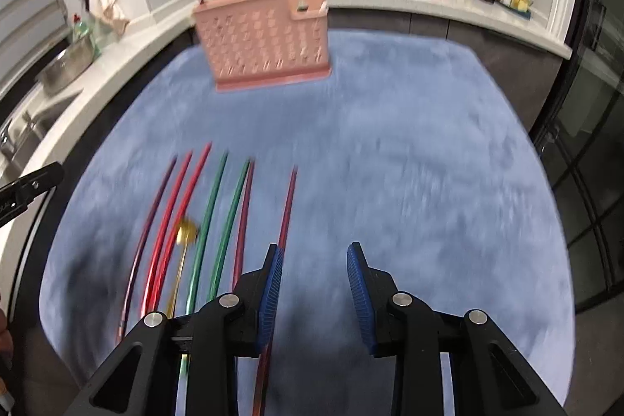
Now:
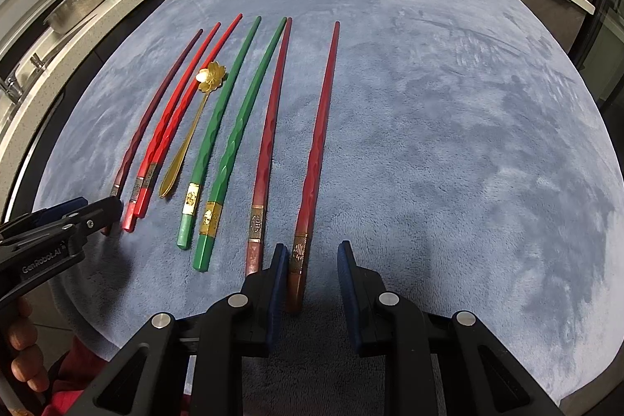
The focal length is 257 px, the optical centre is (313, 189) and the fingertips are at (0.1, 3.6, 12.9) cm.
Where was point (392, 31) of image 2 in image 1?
[345, 179]
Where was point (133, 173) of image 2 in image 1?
[134, 311]
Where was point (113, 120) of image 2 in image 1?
[107, 244]
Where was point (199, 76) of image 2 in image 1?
[176, 232]
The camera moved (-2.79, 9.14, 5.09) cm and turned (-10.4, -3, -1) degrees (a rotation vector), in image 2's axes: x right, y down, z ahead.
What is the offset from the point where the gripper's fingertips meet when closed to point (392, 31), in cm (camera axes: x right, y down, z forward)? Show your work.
Same point in image 1: (345, 179)
Lens distortion: too large to triangulate
Depth: about 19.6 cm
Right of the camera: about 7.3 cm
Down from the camera: about -14.6 cm
Offset = (right, down, depth) - fingertips = (7.3, -14.6, 19.6) - (0.1, 3.6, 12.9) = (7.2, -18.2, 6.7) cm
Between the fingers? no
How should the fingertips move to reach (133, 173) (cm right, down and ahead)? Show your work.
Same point in image 1: (134, 311)
Lens distortion: too large to triangulate
Depth: about 16.6 cm
Right of the camera: about -14.3 cm
Down from the camera: about -1.3 cm
Offset = (right, down, depth) - fingertips = (-14.3, -1.3, 16.6) - (0.1, 3.6, 12.9) = (-14.4, -4.9, 3.7) cm
Between the fingers? no
